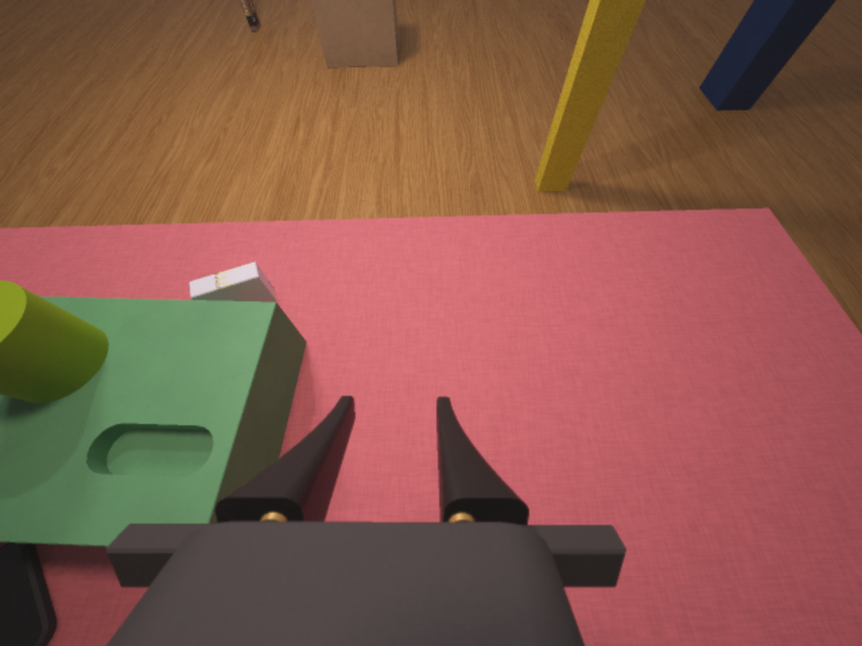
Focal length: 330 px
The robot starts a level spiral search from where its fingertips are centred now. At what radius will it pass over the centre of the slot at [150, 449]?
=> 6 inches.
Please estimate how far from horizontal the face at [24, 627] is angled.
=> 0 deg.
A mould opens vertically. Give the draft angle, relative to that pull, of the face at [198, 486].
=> 90 deg.
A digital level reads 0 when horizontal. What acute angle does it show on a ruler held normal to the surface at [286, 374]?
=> 0 deg.
